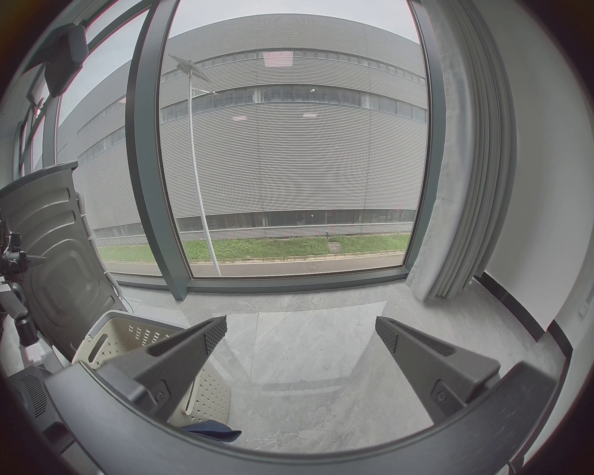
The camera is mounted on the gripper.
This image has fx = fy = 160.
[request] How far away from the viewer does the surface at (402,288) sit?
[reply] 33.9 in
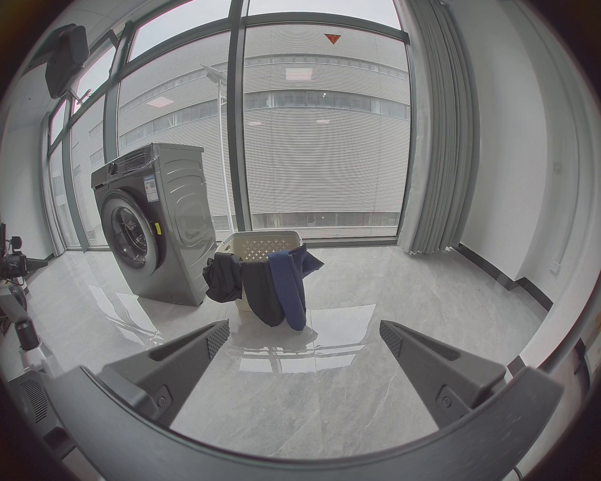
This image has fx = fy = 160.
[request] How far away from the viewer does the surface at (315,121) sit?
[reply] 42.6 in
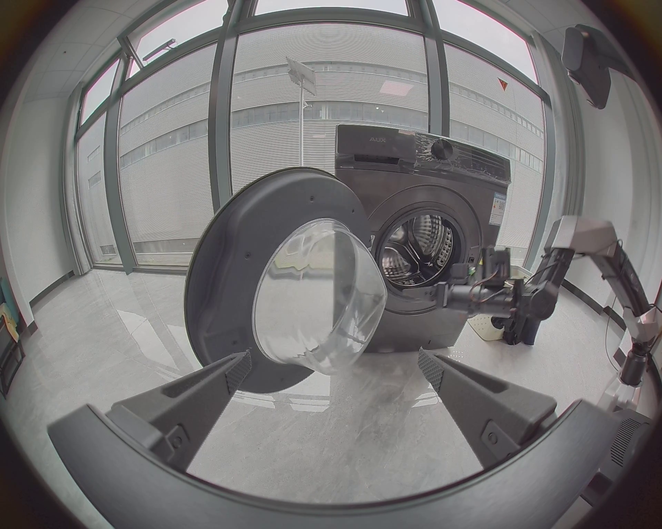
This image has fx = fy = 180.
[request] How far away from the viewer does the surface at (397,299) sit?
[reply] 23.0 in
